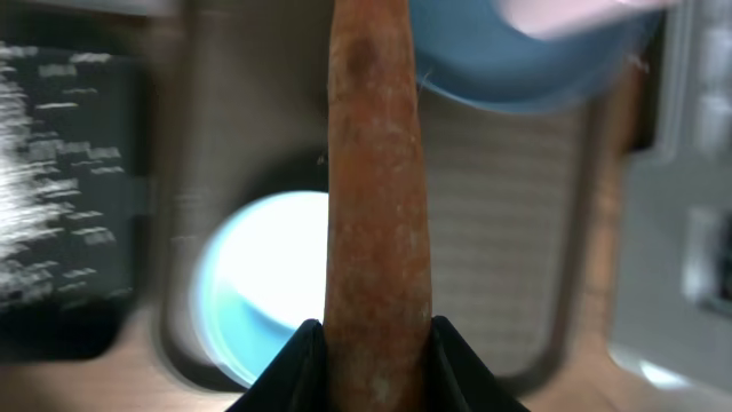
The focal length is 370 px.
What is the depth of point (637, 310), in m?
0.273
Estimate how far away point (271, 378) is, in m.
0.064
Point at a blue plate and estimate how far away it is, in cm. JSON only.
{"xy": [501, 70], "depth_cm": 25.9}
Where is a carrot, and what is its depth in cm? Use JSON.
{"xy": [380, 286], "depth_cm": 8.1}
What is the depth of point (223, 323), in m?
0.225
